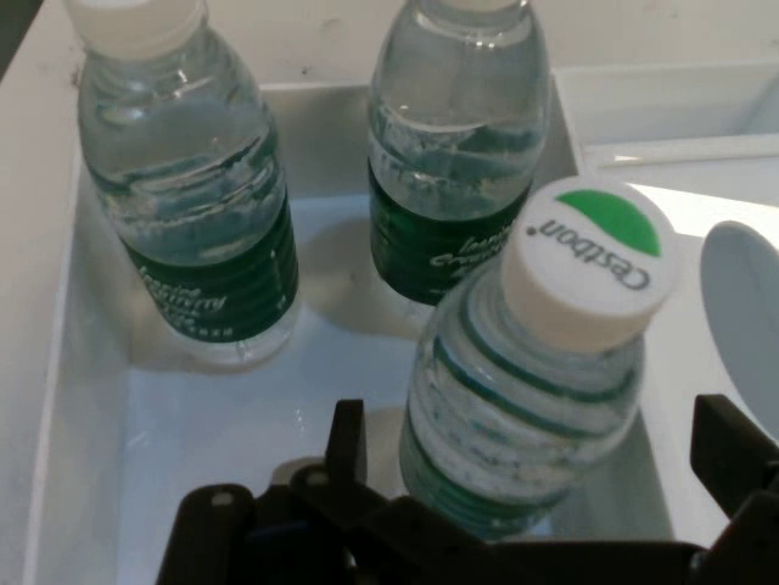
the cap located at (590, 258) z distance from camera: 13.7 cm
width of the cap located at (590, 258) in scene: 3.0 cm
